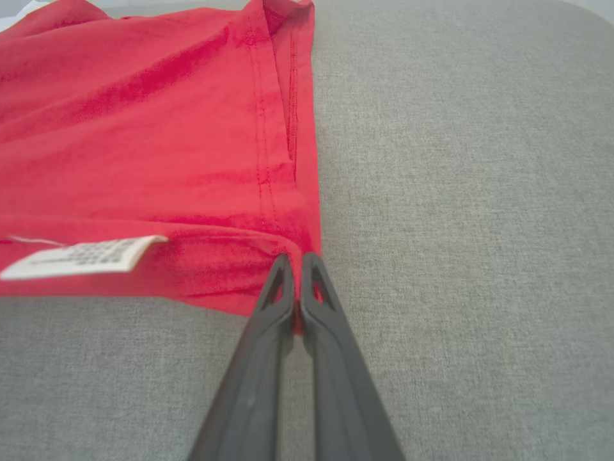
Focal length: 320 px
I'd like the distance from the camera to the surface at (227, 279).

16 cm

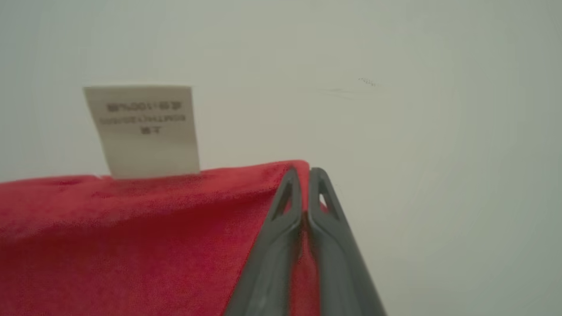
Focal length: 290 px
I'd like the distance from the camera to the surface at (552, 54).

26 cm

